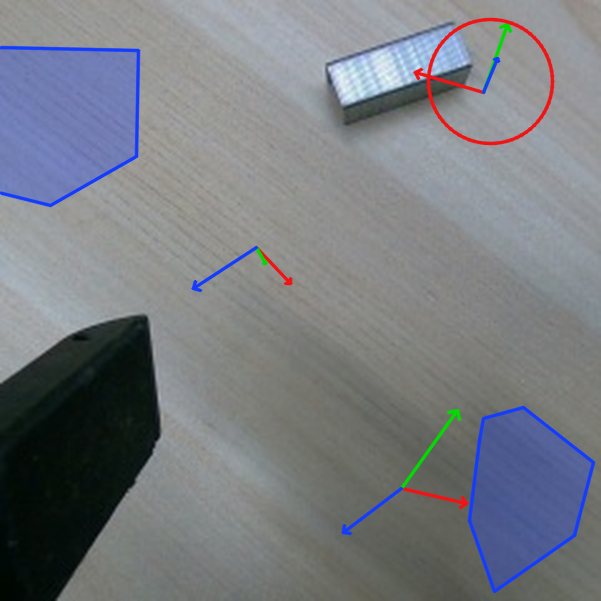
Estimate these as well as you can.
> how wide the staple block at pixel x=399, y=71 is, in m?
0.015 m
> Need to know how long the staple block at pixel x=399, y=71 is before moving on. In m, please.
0.035 m
